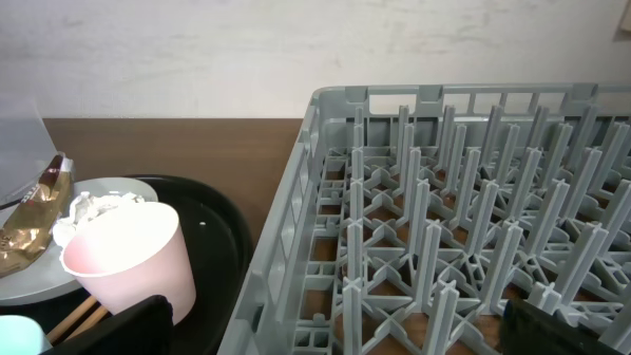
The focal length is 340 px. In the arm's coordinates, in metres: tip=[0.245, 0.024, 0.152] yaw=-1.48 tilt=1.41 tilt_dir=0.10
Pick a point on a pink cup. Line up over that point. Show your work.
Pink cup: at (125, 255)
Going straight down, the gripper lands: below the image
Offset right in the image ≈ -0.181 m
Offset up in the image ≈ 0.142 m
Image right, in the arm's axes = (cos(yaw), sin(yaw)) = (cos(-1.48), sin(-1.48)) = (0.091, -0.996)
Image up, in the arm's axes = (-sin(yaw), cos(yaw)) = (0.996, 0.091)
Move = offset right * image right + offset up * image up = -0.181 * (0.091, -0.996) + 0.142 * (0.996, 0.091) = (0.125, 0.193) m
New position = tip + move = (0.245, 0.024) + (0.125, 0.193) = (0.370, 0.217) m
Distance to move = sqrt(0.125^2 + 0.193^2) = 0.230 m
Lined up to begin with (within 0.02 m)? 0.230 >= 0.02, so no
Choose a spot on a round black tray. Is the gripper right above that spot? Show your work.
Round black tray: at (214, 227)
Going straight down, the gripper lands: below the image
Offset right in the image ≈ -0.145 m
Offset up in the image ≈ 0.234 m
Image right, in the arm's axes = (cos(yaw), sin(yaw)) = (cos(-1.48), sin(-1.48)) = (0.091, -0.996)
Image up, in the arm's axes = (-sin(yaw), cos(yaw)) = (0.996, 0.091)
Move = offset right * image right + offset up * image up = -0.145 * (0.091, -0.996) + 0.234 * (0.996, 0.091) = (0.220, 0.166) m
New position = tip + move = (0.245, 0.024) + (0.220, 0.166) = (0.465, 0.190) m
Distance to move = sqrt(0.220^2 + 0.166^2) = 0.276 m
Lined up (within 0.02 m)? 0.276 >= 0.02, so no
